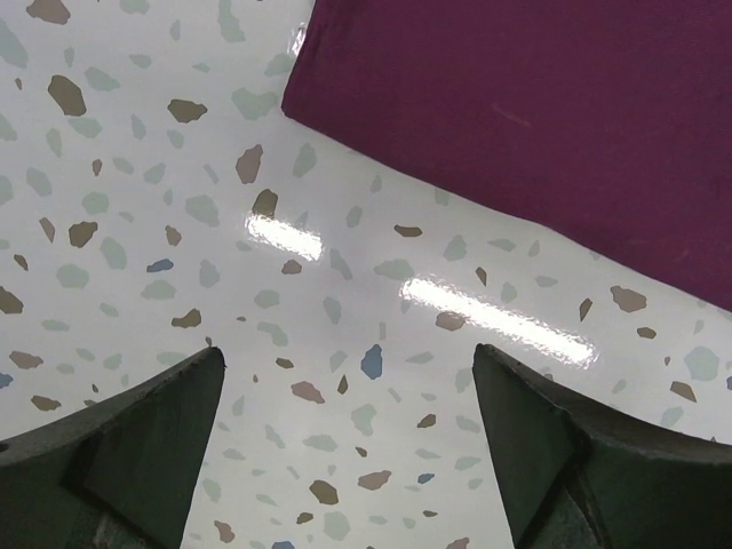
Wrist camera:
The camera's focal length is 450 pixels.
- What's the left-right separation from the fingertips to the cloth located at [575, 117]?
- right 10.1 centimeters
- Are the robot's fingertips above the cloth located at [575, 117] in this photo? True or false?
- false
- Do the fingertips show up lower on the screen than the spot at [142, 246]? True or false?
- true
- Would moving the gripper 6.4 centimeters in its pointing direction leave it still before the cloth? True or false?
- true
